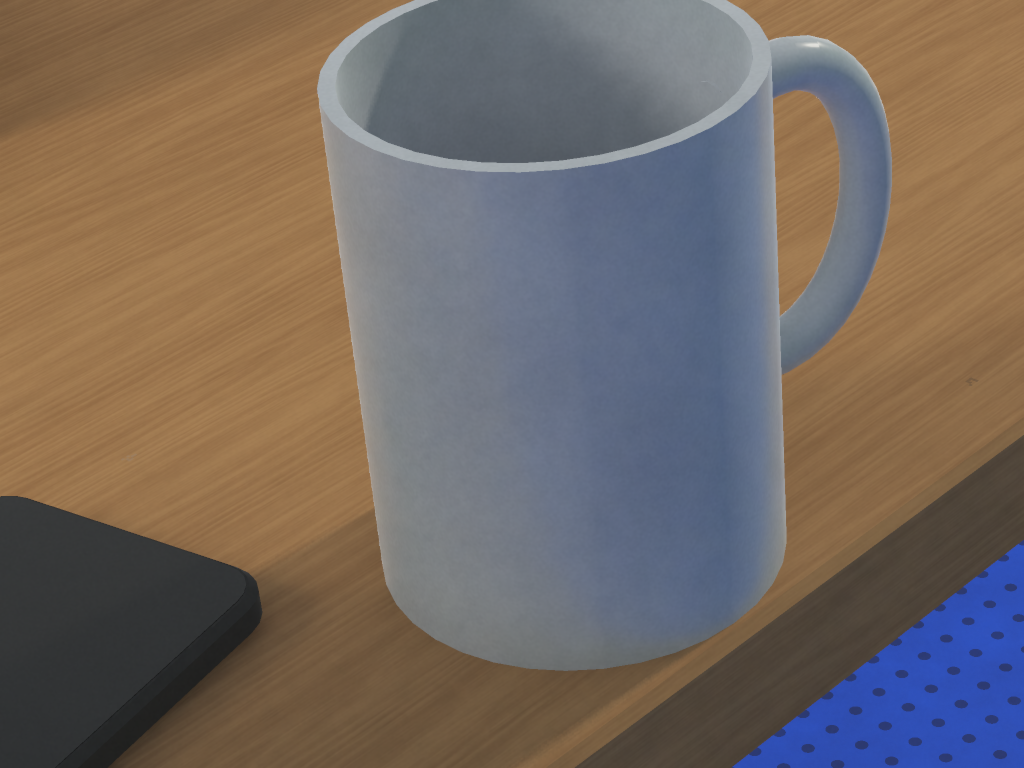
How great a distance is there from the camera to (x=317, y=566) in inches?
18.88

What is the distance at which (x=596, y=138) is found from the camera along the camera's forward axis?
0.471m

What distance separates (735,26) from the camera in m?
0.435

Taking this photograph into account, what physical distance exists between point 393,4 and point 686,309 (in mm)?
300

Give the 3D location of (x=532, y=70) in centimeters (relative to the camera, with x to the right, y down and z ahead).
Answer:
(0.4, -5.7, 46.5)

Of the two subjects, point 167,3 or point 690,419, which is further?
point 167,3

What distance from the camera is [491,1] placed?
1.497 feet

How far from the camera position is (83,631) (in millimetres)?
455

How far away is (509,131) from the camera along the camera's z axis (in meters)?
0.470

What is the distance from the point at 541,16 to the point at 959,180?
0.160 m

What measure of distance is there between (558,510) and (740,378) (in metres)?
0.038

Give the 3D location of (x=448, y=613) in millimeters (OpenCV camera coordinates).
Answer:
(-11, 40, 451)

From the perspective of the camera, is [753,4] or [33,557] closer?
[33,557]

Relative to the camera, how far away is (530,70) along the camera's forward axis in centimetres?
46.5

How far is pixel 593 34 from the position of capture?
46.0cm

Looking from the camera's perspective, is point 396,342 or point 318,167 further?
point 318,167

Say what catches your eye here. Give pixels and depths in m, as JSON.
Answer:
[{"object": "mug", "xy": [582, 309], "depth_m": 0.408}]

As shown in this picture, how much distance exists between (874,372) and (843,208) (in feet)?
0.165
